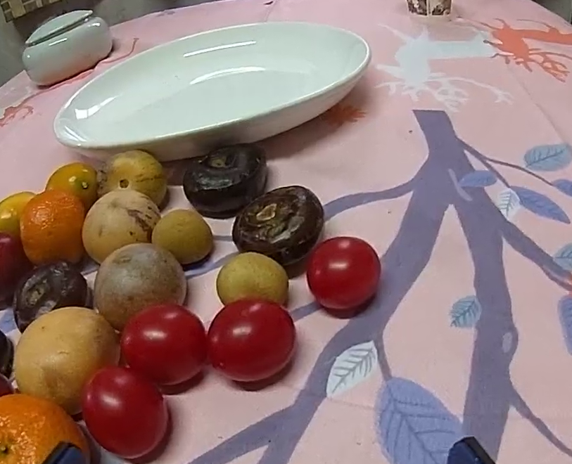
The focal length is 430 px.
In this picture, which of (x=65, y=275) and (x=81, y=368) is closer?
(x=81, y=368)

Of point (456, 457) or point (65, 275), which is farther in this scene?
point (65, 275)

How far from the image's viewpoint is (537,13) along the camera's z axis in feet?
1.641

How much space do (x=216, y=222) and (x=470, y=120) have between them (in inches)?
7.34

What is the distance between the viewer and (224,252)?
20.9 cm

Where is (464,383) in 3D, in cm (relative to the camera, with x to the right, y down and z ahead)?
(6.4, 5.1, 13.7)

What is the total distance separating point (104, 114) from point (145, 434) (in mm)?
318

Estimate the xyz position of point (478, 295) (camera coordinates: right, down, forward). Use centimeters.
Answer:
(8.0, 2.4, 16.6)

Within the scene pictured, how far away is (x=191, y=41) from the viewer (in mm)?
424

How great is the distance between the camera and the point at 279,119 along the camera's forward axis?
0.248m

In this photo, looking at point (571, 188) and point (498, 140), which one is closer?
point (571, 188)

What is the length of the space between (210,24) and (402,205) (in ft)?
1.561

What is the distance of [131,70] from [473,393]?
410mm

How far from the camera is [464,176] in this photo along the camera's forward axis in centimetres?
23.0

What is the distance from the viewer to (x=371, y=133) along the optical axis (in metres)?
0.275

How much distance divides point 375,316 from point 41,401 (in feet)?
0.422

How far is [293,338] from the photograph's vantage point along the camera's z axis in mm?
146

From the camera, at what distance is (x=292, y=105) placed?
0.794ft

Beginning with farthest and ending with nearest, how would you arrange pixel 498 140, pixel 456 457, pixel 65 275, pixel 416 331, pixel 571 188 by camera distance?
pixel 498 140 > pixel 571 188 > pixel 65 275 > pixel 416 331 > pixel 456 457

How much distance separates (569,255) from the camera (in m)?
0.176

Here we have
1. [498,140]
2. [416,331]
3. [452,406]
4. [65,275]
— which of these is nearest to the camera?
[452,406]

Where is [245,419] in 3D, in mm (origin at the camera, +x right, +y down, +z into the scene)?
(-14, 65, 139)

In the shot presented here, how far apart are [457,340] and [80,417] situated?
148mm
